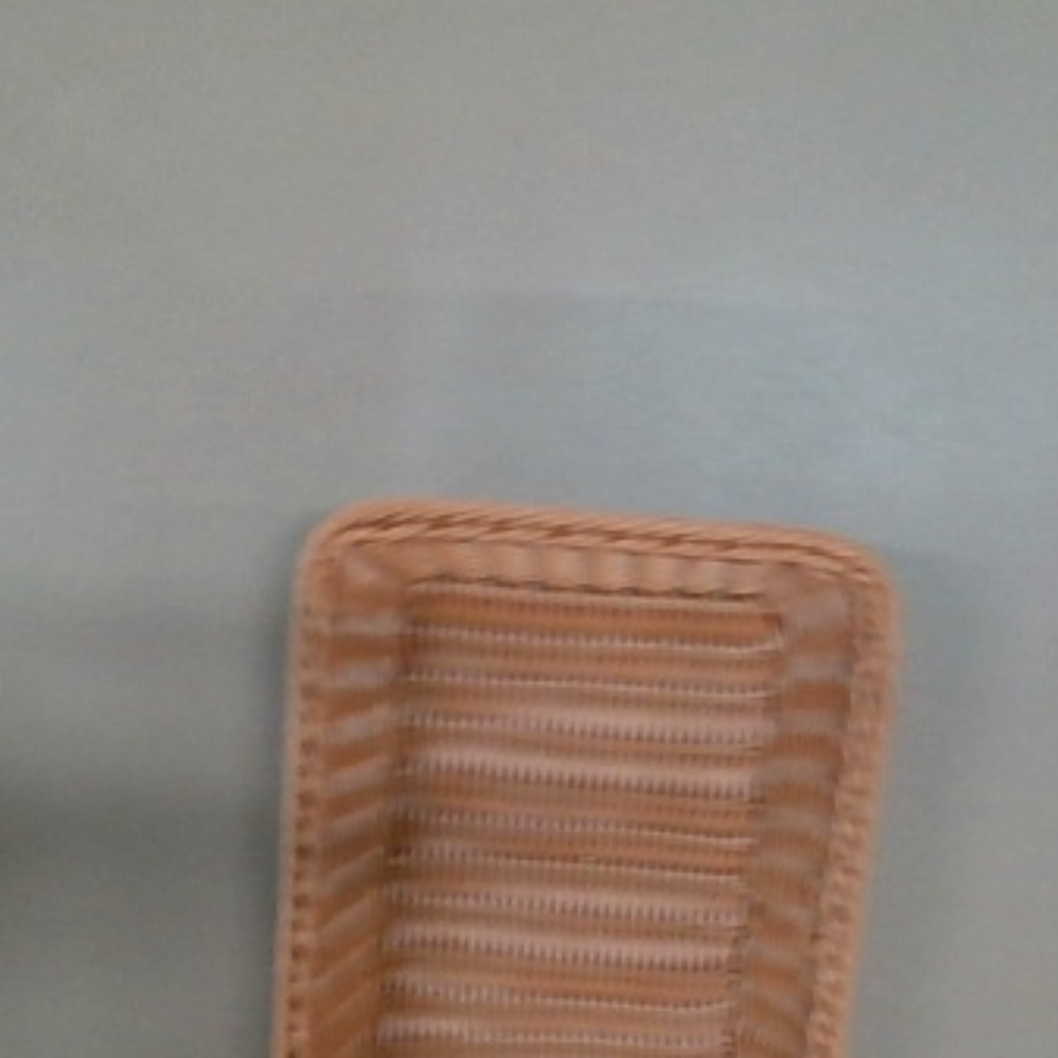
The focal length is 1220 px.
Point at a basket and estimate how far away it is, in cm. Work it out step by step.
Position in the image: (588, 739)
Edges: (285, 875), (858, 919)
Apparent span = sqrt((858 - 285)^2 + (919 - 875)^2) = 575 px
Actual span ≈ 24.2 cm
Distance from the camera = focal length * actual span / apparent span = 1220 * 24.2 / 575 = 51.3 cm
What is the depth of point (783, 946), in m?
0.547
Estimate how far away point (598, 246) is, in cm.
52.1
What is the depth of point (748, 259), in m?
0.521
